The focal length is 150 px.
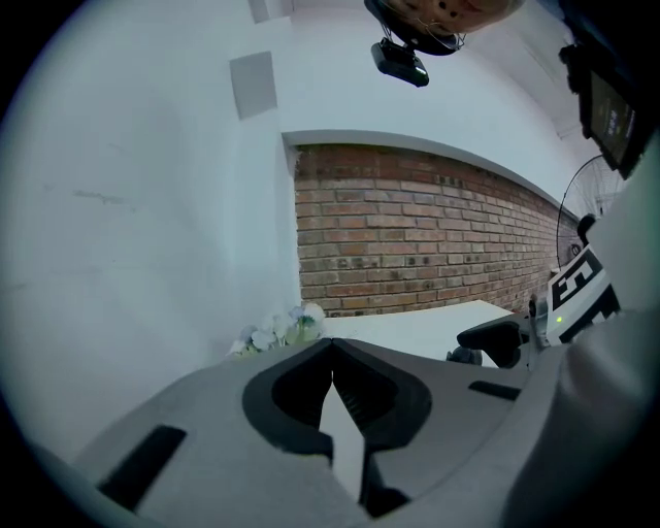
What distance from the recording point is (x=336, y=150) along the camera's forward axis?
0.615 m

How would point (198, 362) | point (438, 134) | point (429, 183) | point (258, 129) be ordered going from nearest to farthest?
point (198, 362) → point (258, 129) → point (438, 134) → point (429, 183)

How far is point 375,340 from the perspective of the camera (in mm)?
333

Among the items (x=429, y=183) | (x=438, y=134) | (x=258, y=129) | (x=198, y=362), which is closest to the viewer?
(x=198, y=362)

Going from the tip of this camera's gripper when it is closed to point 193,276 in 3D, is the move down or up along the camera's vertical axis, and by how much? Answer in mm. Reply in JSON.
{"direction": "up", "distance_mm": 24}

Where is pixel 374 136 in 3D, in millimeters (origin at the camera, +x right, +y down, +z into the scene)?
(175, -506, 505)

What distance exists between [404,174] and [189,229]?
0.830 m

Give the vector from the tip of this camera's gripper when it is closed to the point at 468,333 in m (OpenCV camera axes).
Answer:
(0.186, 0.046, 0.055)

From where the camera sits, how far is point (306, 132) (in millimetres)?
474

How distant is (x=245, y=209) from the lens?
42.5cm

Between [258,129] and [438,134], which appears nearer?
[258,129]

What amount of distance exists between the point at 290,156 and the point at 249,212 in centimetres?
35.7

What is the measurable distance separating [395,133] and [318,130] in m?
0.297

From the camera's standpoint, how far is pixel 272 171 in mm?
422

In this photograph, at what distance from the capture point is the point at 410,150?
2.042 ft

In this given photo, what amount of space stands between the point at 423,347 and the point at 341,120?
756 millimetres

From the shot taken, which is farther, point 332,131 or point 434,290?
point 434,290

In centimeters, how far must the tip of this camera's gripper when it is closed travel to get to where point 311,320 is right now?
17.6

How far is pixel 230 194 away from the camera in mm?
412

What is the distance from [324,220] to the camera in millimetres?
641

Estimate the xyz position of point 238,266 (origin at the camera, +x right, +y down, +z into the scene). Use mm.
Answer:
(-283, 10, 436)

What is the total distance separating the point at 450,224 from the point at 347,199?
1.777 ft

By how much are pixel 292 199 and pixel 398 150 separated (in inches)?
22.36

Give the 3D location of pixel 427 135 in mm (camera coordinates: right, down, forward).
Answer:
(400, -531, 472)

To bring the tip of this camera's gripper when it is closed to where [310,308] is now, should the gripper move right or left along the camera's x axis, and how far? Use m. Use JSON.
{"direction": "left", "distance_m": 0.045}

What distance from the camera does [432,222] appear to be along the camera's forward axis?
2.164 ft

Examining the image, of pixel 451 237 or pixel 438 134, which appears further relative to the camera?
pixel 451 237
